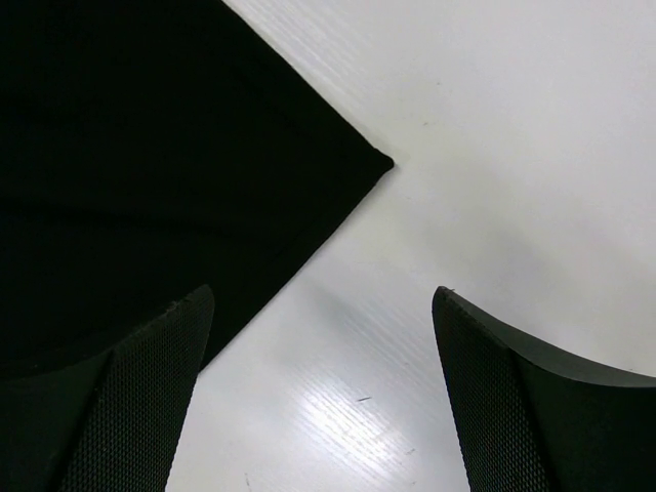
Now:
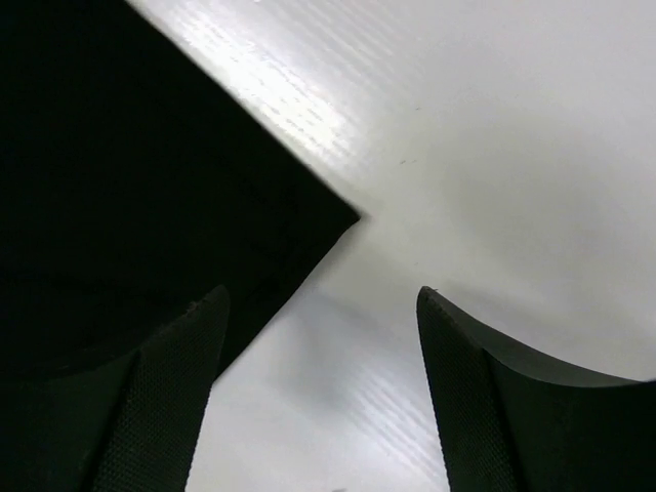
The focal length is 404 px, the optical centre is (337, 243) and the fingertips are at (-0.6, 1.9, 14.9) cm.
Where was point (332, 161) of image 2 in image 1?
[366, 113]
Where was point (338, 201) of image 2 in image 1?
[373, 150]
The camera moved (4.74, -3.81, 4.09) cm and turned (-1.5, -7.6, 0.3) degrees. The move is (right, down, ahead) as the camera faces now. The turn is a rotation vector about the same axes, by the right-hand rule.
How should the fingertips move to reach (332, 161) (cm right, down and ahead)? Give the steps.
Same point in image 1: (366, 113)
Lens distortion: small
Corrected for the turn = (366, 113) rotated by (1.5, 7.6, -0.3) degrees = (420, 98)
Parallax in x = 420 - 332 = 88 px
Pixels from centre = 420 - 337 = 83 px
Depth = (focal length · move right - pixels from centre · move ahead) / parallax = (404 · 4.74 - 83 · 4.09) / 88 = (1914.96 - 339.47) / 88 = 1575.49 / 88 = 17.9 cm
Right of the camera = (x - centre x) · depth / focal length = (332 - 337) · 17.9 / 404 = -0.2 cm
Down from the camera = (y - centre y) · depth / focal length = (161 - 243) · 17.9 / 404 = -3.6 cm
Offset = (right, down, depth) - fingertips = (-0.2, -3.6, 17.9) - (-0.6, 1.9, 14.9) = (0.4, -5.5, 3.0) cm
If I closed now, would that point be between the fingertips? no
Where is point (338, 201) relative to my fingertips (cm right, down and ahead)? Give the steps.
Same point in image 1: (373, 150)
Lens distortion: small
Corrected for the turn = (373, 150) rotated by (1.5, 7.6, -0.3) degrees = (428, 136)
Parallax in x = 428 - 338 = 90 px
Pixels from centre = 428 - 337 = 91 px
Depth = (focal length · move right - pixels from centre · move ahead) / parallax = (404 · 4.74 - 91 · 4.09) / 90 = (1914.96 - 372.19) / 90 = 1542.77 / 90 = 17.1 cm
Right of the camera = (x - centre x) · depth / focal length = (338 - 337) · 17.1 / 404 = 0.0 cm
Down from the camera = (y - centre y) · depth / focal length = (201 - 243) · 17.1 / 404 = -1.8 cm
Offset = (right, down, depth) - fingertips = (0.0, -1.8, 17.1) - (-0.6, 1.9, 14.9) = (0.6, -3.7, 2.2) cm
If I closed now, would that point be between the fingertips? no
